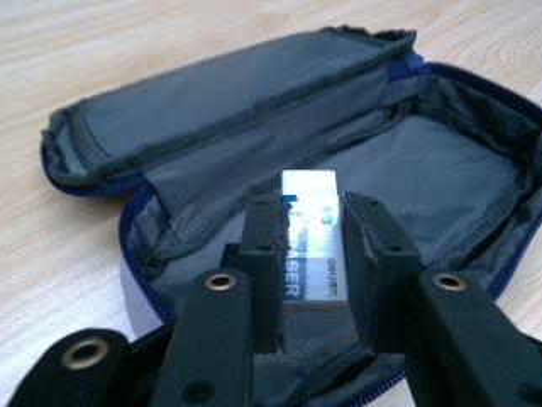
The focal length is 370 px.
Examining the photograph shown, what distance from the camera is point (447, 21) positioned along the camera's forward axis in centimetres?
33.0

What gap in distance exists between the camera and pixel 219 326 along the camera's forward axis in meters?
0.059

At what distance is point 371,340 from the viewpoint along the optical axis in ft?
0.260

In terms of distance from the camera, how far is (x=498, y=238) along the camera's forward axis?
0.570ft

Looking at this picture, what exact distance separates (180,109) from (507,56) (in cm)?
28.0

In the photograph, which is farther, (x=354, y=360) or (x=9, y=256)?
(x=9, y=256)

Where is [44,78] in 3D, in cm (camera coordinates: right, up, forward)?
(-15.4, 8.5, 25.1)

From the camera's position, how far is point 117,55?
271 millimetres

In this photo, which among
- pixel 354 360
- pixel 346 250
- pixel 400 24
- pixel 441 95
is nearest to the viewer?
pixel 346 250

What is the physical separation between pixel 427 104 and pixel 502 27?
17.5 centimetres

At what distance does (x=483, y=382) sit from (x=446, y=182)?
17.4 cm

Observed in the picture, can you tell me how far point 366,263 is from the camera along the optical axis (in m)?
0.082

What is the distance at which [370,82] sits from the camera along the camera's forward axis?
0.694ft

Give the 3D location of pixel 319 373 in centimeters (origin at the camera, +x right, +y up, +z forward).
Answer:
(1.9, -6.8, 14.6)

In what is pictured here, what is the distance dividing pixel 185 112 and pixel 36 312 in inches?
4.49

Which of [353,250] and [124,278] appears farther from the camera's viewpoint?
[124,278]

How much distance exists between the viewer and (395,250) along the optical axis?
7.8 centimetres
